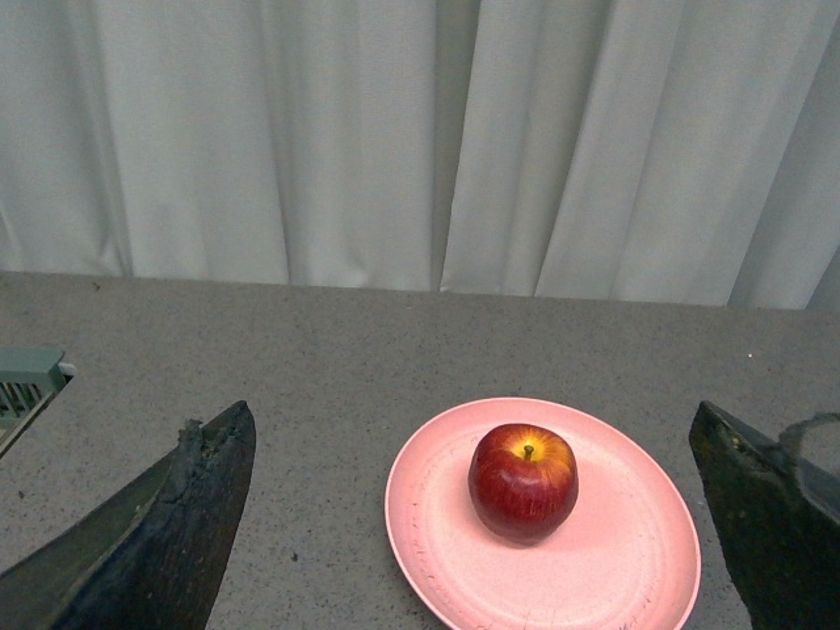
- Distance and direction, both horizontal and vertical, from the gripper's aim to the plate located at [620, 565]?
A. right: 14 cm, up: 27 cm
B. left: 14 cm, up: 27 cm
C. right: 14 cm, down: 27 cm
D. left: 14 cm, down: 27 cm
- C
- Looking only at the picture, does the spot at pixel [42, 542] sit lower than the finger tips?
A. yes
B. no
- A
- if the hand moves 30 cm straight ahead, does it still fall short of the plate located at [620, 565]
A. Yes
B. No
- B
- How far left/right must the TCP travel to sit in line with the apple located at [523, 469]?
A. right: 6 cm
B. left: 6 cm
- A
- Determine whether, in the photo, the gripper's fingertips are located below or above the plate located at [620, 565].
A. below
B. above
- B
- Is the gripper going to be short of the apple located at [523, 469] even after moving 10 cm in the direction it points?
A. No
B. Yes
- B
